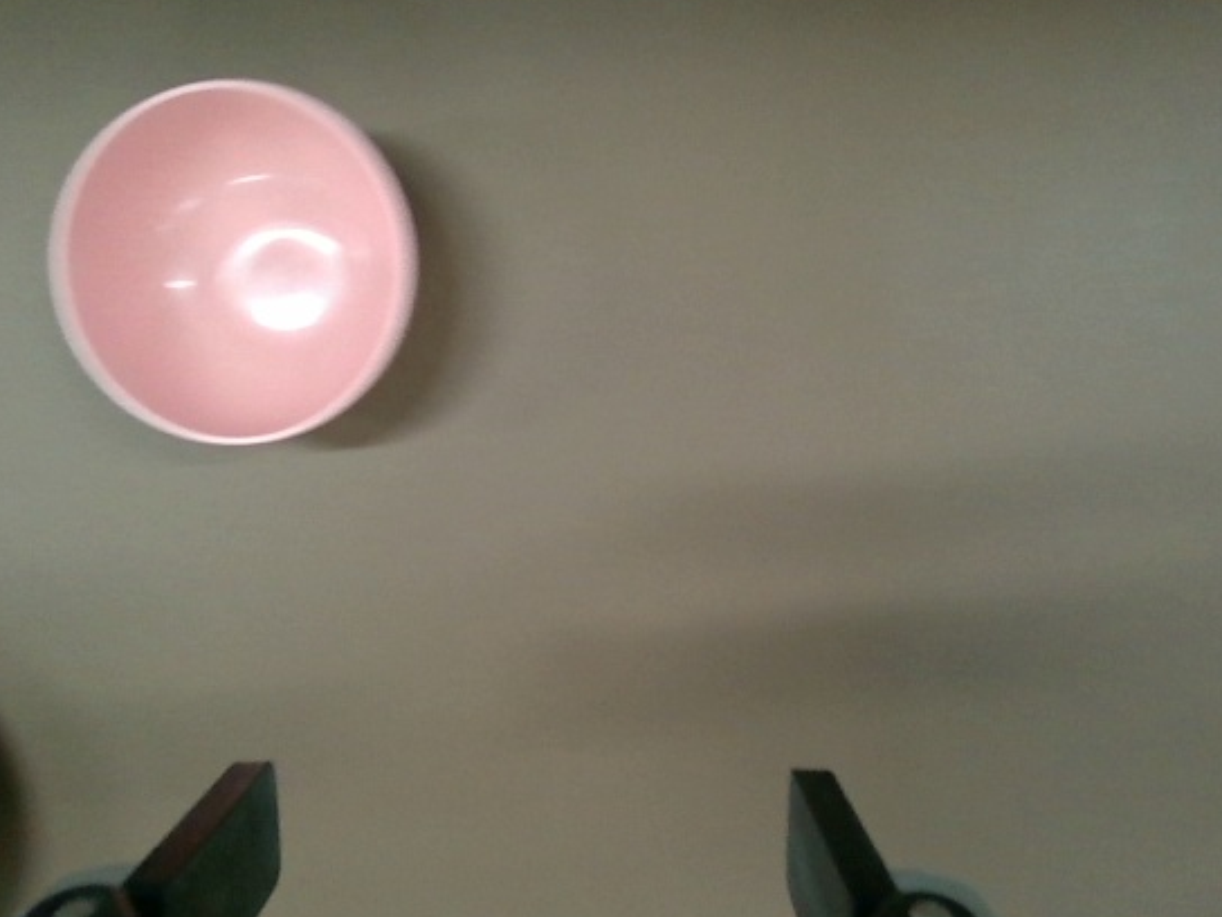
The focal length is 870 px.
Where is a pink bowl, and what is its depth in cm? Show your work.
Position in the image: (236, 257)
Endpoints: (50, 262), (414, 262)
Size in pixels = 414 - 50 = 364 px
Physical size ~ 14.3 cm
Depth = focal length * physical size / size in pixels = 870 * 14.3 / 364 = 34.2 cm
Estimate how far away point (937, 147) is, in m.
0.37
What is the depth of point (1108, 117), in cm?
37.0
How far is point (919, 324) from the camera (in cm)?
37.8
